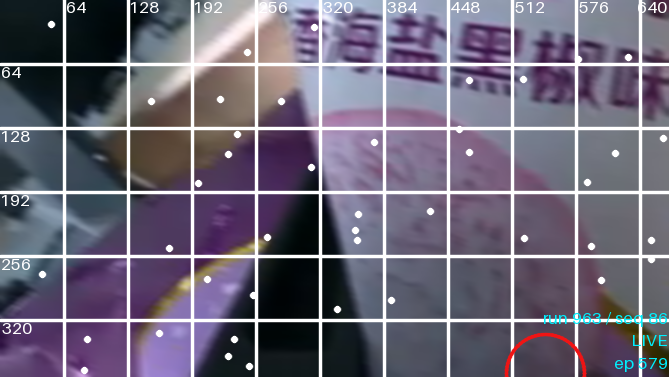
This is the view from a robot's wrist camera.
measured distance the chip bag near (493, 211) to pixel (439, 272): 8 mm
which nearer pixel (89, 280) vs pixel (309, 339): pixel (309, 339)
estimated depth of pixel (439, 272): 78 mm
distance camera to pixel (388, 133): 79 mm
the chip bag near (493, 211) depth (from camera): 76 mm
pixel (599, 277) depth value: 76 mm
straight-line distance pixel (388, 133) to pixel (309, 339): 24 mm
